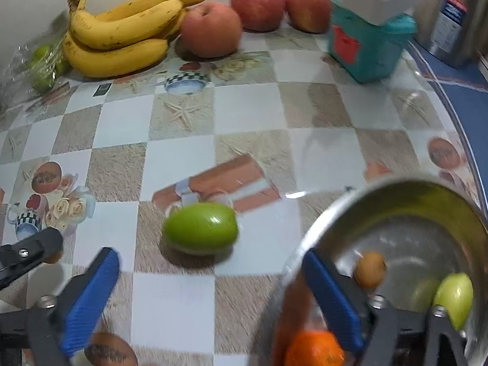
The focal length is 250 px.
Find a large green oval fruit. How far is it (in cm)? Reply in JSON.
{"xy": [203, 228], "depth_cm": 15.9}
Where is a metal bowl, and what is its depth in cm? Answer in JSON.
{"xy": [419, 246], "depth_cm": 14.9}
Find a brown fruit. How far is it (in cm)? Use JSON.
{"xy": [369, 272], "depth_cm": 13.6}
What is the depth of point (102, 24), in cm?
24.7
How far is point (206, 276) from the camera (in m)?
0.18
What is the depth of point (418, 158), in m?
0.18
